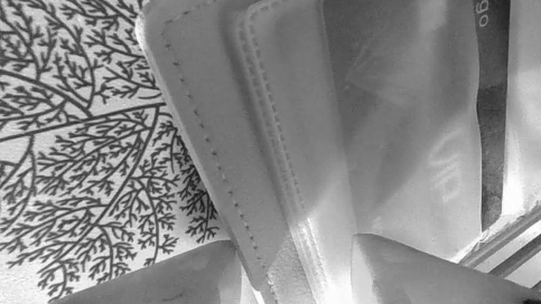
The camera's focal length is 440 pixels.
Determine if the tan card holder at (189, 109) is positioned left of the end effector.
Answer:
yes
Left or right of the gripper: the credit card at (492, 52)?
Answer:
right
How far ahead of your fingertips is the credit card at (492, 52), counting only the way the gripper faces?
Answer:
approximately 0.032 metres
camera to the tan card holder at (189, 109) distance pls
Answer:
approximately 0.072 metres
